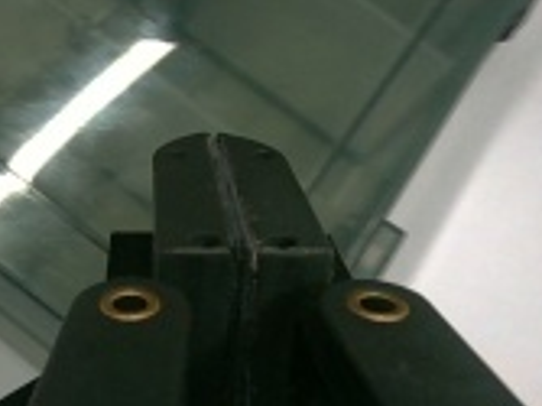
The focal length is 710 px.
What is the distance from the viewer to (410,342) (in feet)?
0.25

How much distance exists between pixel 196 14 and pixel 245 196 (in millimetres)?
98

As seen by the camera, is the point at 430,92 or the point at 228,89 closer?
the point at 430,92

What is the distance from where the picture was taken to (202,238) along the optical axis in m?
0.09

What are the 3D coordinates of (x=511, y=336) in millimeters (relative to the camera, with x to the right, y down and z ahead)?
(60, 34, 191)

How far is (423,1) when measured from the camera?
0.18 m

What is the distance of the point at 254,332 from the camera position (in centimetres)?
8.6

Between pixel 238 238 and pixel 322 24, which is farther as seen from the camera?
pixel 322 24

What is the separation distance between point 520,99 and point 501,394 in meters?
0.18

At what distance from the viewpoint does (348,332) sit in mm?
76

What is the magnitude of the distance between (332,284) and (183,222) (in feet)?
0.07

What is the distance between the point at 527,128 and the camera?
22.9cm

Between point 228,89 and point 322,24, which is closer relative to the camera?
point 322,24

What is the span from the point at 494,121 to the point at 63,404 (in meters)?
0.19

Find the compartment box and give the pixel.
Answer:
(124, 50)

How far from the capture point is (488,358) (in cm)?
18.5

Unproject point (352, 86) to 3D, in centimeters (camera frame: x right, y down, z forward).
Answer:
(1.9, -2.8, 17.6)

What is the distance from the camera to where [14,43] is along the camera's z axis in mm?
134
